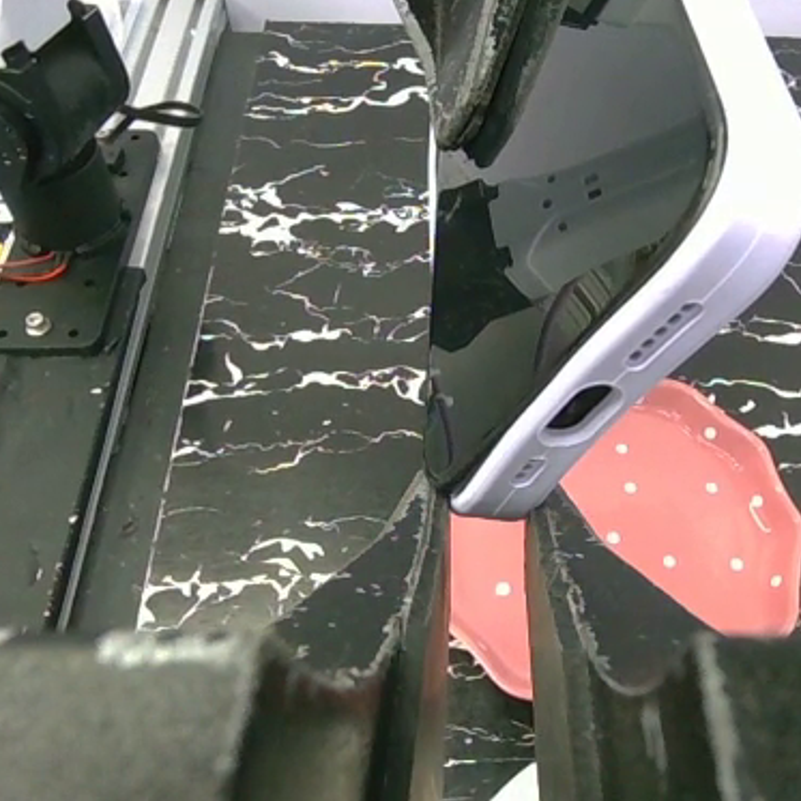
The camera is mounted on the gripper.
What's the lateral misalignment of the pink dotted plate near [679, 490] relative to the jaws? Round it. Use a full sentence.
Laterally, the pink dotted plate lies away from the gripper tips by 10 cm to the right.

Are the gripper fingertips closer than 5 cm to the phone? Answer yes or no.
No.

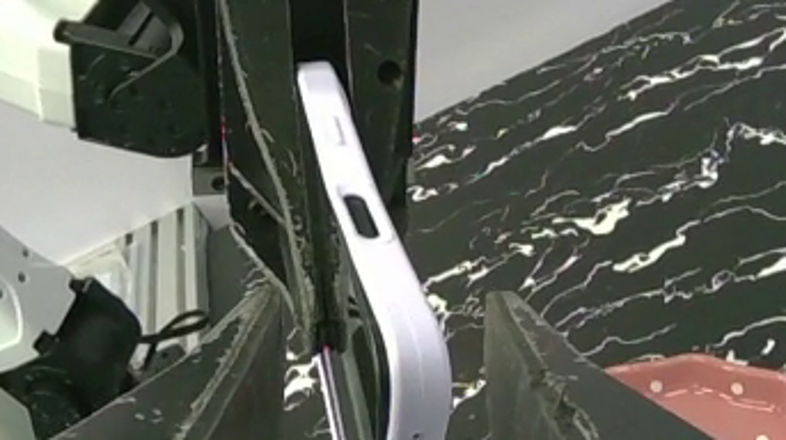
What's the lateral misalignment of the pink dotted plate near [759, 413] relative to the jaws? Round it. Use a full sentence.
Laterally, the pink dotted plate lies away from the gripper tips by 20 cm to the right.

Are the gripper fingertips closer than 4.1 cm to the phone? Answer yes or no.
Yes.

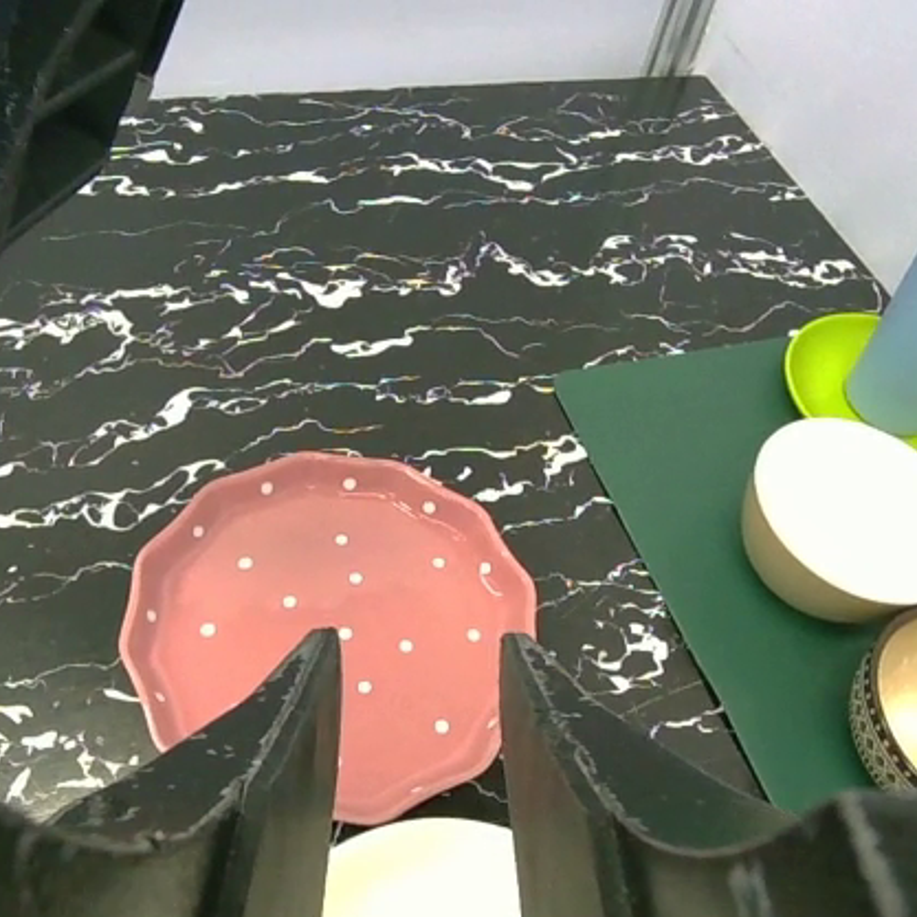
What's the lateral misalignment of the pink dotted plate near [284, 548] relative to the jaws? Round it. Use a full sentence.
Laterally, the pink dotted plate lies away from the gripper tips by 7 cm to the left.

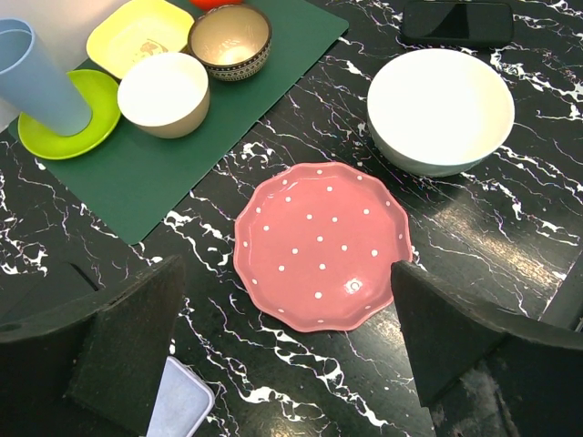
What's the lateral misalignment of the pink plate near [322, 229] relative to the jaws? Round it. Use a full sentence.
Laterally, the pink plate lies away from the gripper tips by 4 cm to the right.

